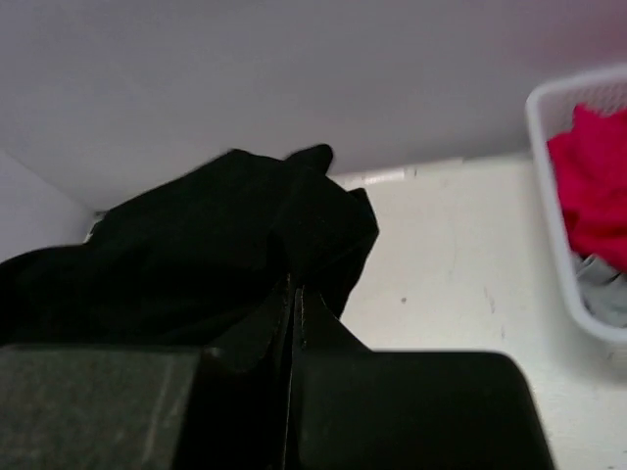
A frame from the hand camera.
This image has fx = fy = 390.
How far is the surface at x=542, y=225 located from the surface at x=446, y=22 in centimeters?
About 29.6 cm
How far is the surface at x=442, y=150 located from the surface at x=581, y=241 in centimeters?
About 26.7 cm
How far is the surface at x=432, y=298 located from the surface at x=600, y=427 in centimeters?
About 22.0 cm
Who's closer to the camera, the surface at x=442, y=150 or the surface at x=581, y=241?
The surface at x=581, y=241
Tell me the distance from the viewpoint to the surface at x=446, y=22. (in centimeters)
About 45.6 cm
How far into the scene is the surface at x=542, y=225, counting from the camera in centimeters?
About 52.4 cm
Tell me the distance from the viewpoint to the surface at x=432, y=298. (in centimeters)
About 52.5 cm
